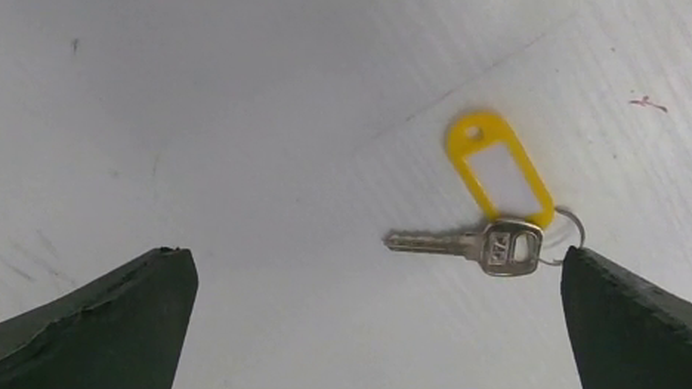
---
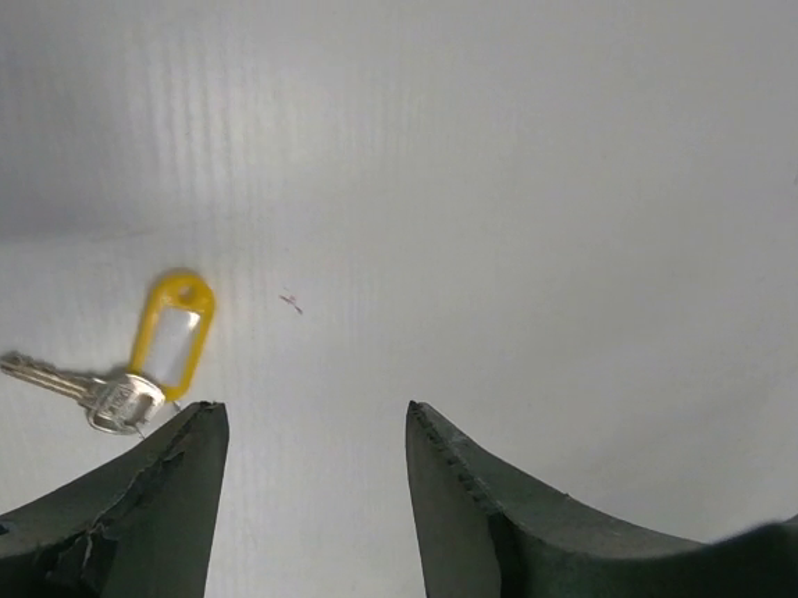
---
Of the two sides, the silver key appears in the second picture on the left.
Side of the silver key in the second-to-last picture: right.
